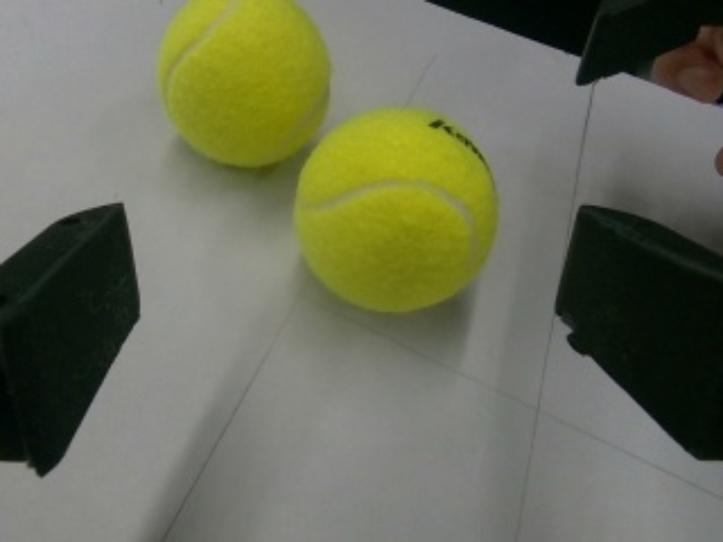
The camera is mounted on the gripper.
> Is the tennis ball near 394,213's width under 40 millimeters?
No.
